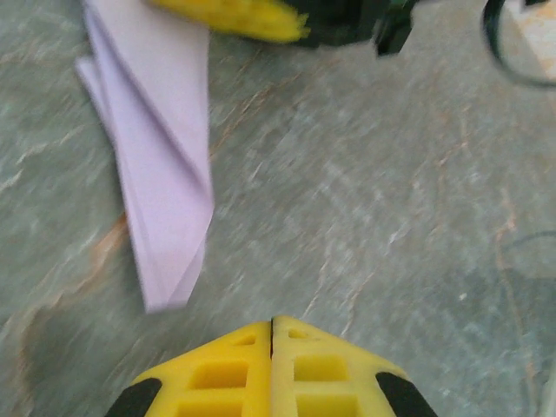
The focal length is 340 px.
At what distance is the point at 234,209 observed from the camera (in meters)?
0.12

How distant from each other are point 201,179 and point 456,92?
0.24m

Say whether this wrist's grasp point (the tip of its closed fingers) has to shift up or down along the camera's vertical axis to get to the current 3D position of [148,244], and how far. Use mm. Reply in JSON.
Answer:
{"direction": "up", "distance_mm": 24}

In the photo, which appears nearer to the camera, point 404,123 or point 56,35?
point 56,35

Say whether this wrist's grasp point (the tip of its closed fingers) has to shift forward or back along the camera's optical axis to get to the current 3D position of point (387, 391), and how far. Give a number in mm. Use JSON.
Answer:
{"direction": "back", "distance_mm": 37}

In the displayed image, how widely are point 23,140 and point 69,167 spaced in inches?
0.51

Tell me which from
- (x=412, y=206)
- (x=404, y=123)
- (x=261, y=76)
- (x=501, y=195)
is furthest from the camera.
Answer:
(x=501, y=195)

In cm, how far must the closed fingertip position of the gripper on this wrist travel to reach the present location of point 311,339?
1.9

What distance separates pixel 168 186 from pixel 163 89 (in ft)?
0.12

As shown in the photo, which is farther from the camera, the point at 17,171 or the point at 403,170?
the point at 403,170

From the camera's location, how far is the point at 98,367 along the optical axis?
8.5 centimetres

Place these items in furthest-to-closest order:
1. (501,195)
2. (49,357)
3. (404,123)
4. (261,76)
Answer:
(501,195)
(404,123)
(261,76)
(49,357)

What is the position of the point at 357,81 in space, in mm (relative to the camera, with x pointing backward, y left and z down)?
(-193, -47, -73)

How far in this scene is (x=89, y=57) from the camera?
11.1cm

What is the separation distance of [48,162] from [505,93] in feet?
1.27

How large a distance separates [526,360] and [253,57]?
22.1 centimetres

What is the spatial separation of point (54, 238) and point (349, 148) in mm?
130

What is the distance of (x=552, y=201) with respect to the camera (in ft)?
1.00

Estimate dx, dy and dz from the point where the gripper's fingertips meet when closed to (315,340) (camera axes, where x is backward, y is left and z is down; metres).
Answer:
(0.017, -0.008, -0.005)

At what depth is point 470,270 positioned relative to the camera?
0.19 metres

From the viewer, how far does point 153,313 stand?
96mm

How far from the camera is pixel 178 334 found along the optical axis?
9.8 centimetres

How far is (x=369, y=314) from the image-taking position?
140mm

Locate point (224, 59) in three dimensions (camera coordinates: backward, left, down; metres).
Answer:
(-0.143, 0.021, -0.063)

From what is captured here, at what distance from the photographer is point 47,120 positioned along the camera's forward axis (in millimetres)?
98

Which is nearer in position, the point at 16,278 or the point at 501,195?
the point at 16,278

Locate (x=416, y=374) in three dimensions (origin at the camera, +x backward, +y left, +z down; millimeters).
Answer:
(-143, -60, 70)
